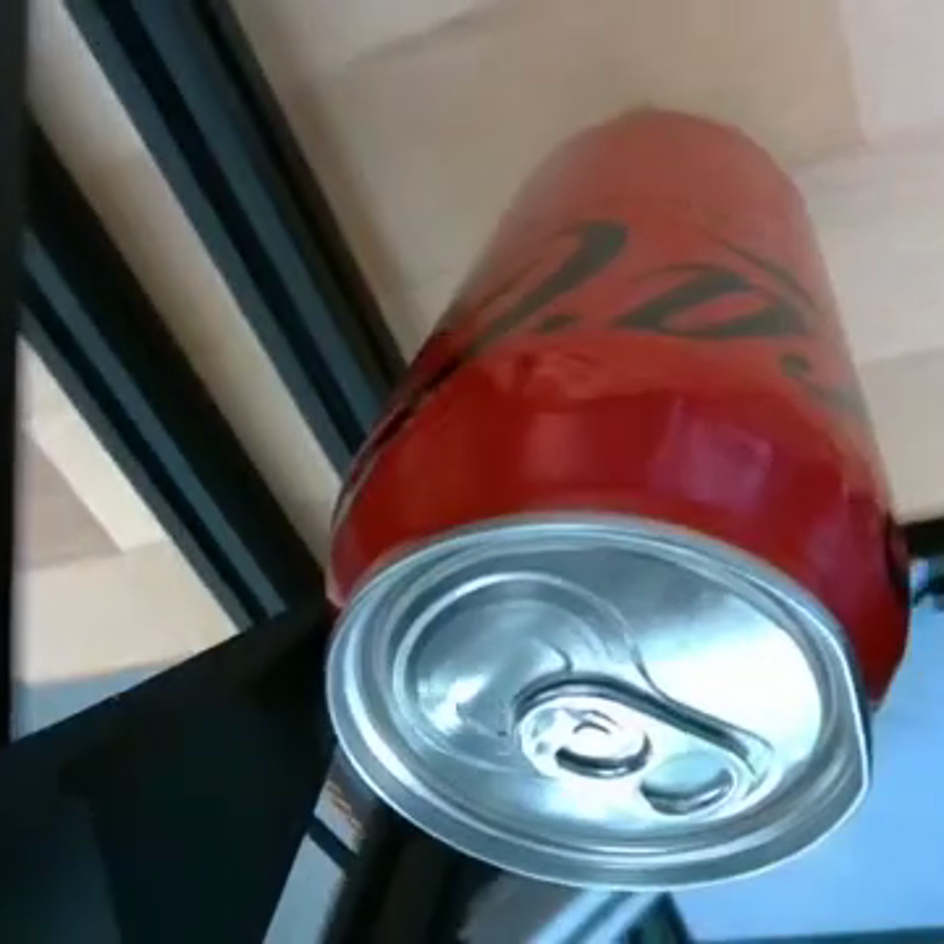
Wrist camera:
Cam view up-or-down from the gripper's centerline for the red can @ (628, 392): Up
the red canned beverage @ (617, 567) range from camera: 79 mm
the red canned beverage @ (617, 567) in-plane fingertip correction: 5 mm to the left; 21 mm up
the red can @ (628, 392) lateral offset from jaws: 4 mm to the left
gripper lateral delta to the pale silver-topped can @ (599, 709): 7 mm to the left
